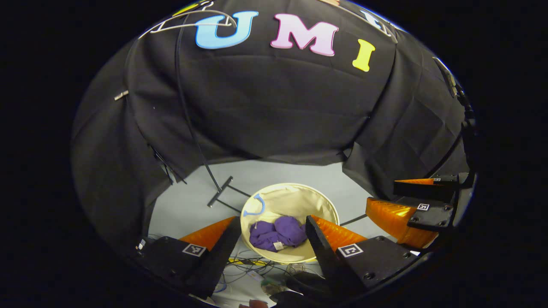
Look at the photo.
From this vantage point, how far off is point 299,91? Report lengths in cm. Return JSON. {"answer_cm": 67.0}
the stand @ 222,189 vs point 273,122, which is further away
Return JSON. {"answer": "stand @ 222,189"}
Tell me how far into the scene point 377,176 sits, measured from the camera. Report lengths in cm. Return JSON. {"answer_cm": 98.8}
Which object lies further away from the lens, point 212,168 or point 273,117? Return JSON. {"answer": "point 212,168"}
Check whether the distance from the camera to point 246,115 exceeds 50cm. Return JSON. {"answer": true}
